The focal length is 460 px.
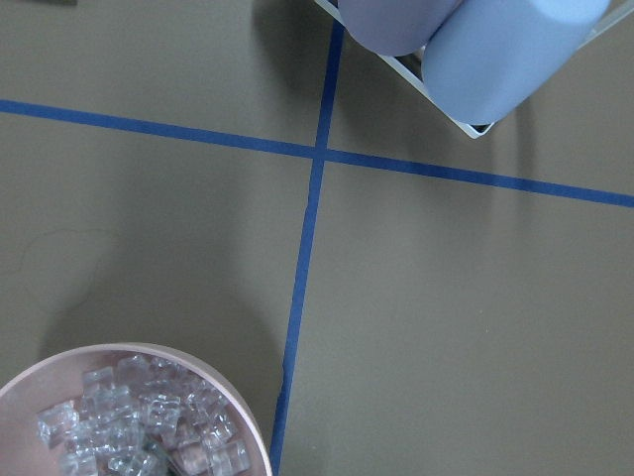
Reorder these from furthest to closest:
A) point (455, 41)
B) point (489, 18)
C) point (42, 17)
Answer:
point (42, 17) > point (455, 41) > point (489, 18)

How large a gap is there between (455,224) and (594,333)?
15.7 cm

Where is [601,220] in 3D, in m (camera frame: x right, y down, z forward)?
(0.247, -0.014, 0.399)

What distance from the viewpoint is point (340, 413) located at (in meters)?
0.390

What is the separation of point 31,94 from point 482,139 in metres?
0.379

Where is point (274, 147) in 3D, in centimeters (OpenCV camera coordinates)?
(-3.6, -7.5, 38.5)

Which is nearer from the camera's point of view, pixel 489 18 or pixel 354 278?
pixel 489 18

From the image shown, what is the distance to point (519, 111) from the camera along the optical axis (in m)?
0.394

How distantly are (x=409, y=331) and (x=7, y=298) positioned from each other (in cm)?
33.6

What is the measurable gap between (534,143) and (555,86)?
0.172 ft

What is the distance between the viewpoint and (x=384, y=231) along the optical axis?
390mm

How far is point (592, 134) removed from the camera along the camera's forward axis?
39.7cm

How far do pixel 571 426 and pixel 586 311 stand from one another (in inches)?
4.00

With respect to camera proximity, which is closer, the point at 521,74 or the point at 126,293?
the point at 521,74

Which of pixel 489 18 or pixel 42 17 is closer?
pixel 489 18

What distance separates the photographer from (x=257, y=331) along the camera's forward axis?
0.386 meters

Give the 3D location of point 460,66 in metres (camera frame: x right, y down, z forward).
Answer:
(0.089, -0.107, 0.289)

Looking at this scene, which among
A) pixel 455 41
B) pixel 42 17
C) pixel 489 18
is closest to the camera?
pixel 489 18

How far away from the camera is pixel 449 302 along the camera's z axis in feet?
1.291

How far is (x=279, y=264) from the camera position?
0.387 metres

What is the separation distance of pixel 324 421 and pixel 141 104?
1.009 feet

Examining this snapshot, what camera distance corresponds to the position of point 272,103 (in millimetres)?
385

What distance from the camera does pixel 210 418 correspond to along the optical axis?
0.356 metres
